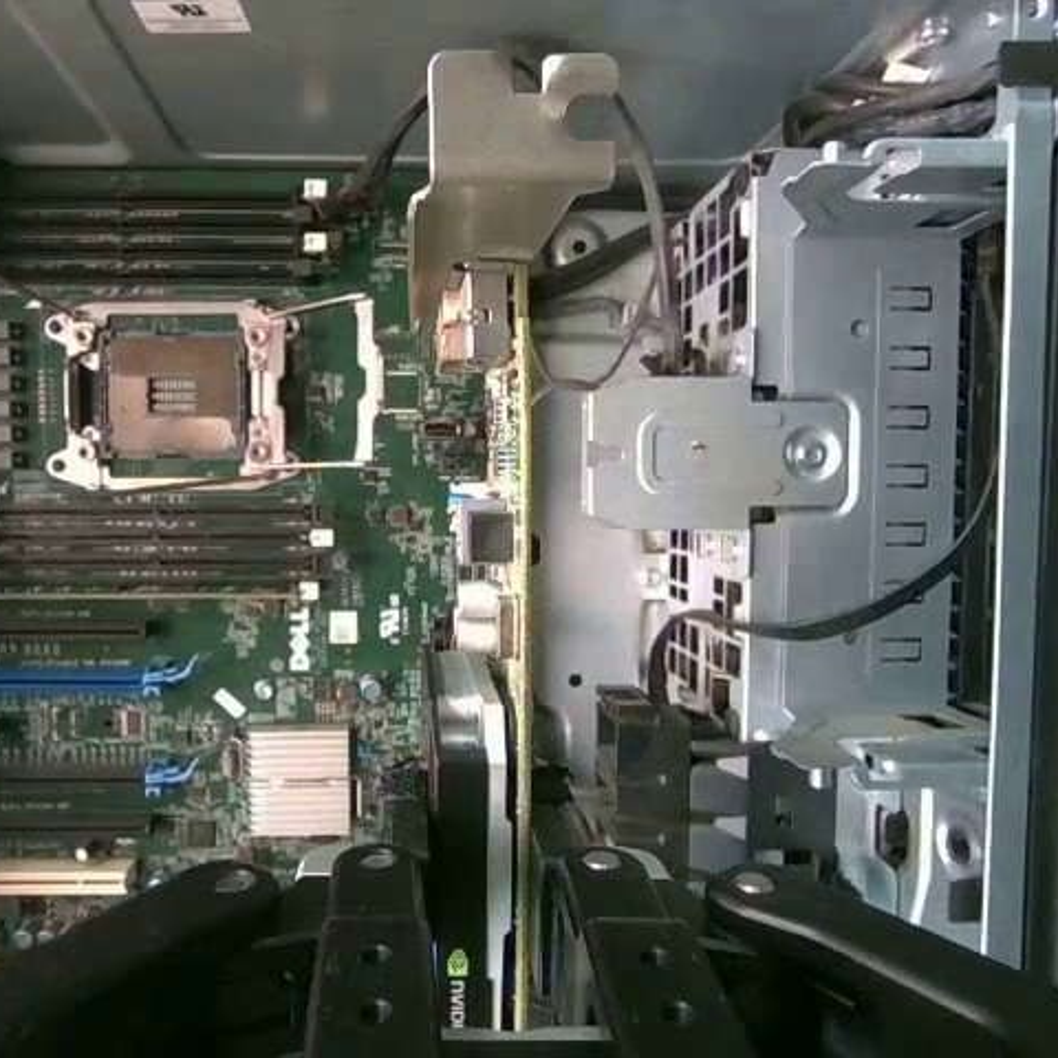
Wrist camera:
What's the depth of the silvery metal end bracket at column 684, row 452 in this frame? (in inches)
11.0 inches.
Give me the width of the silvery metal end bracket at column 684, row 452, please. (in inches)
1.9 inches.
Estimate the actual length of the silvery metal end bracket at column 684, row 452. (in inches)
3.4 inches.
